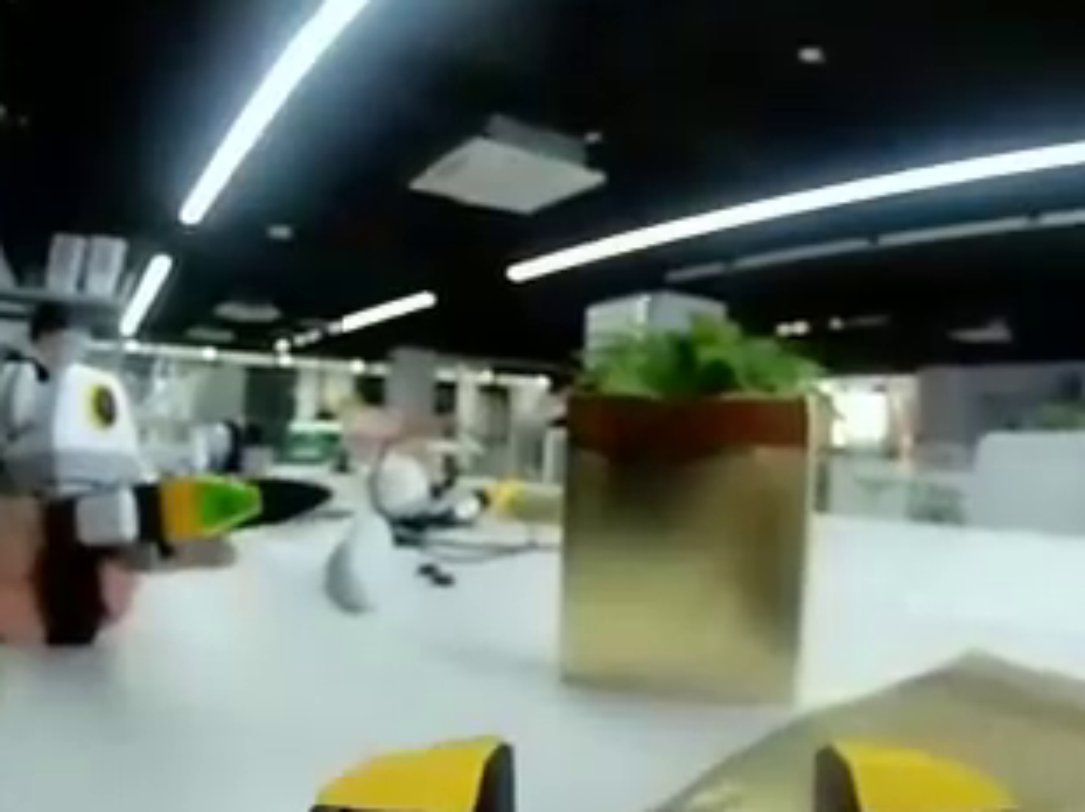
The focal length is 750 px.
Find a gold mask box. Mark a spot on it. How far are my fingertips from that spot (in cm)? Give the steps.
Where the fingertips would meet: pixel (713, 717), depth ≈ 12.8 cm
Gold mask box: pixel (691, 537), depth ≈ 34.8 cm
Forward = object depth − fingertip depth = 34.8 − 12.8 = 22.0 cm
Right of the fingertips ≈ 0.7 cm
Down from the fingertips ≈ 0.3 cm
Straight-line distance = √(forward² + right² + down²) = √(22.0² + 0.7² + 0.3²) = 22.0 cm
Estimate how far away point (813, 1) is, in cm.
287.2
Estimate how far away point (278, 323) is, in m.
5.345
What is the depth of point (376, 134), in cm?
408.2
